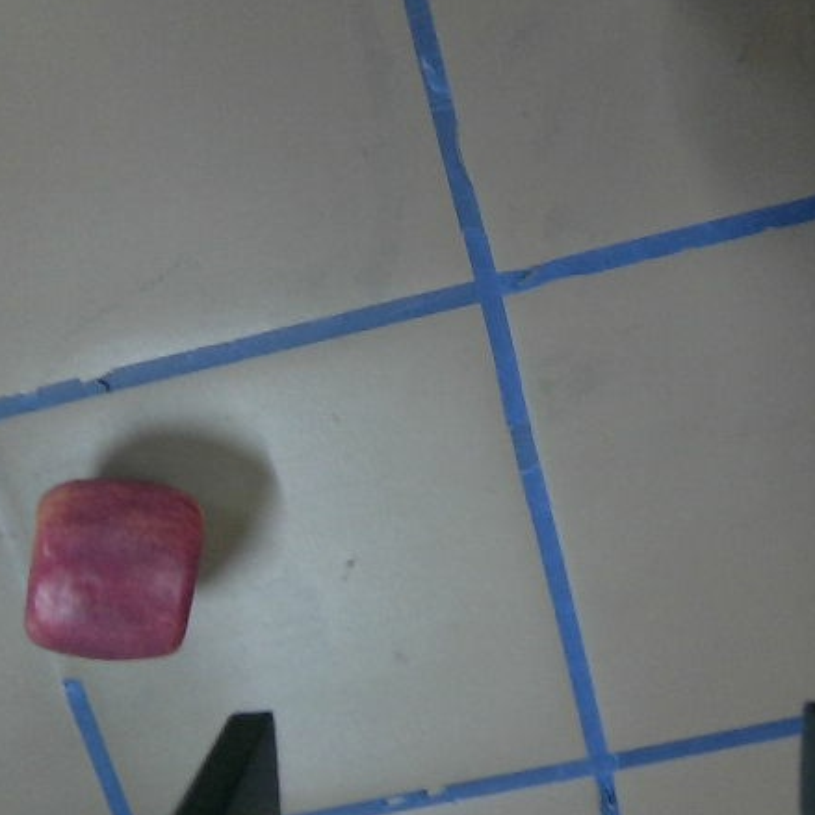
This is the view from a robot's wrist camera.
Should the hand be moved left or right to match up with the dark maroon apple at (117, 544)? -> left
How far is the dark maroon apple at (117, 544) beyond where the jaws currently end, along the gripper axis? Give it in cm. -> 20.7
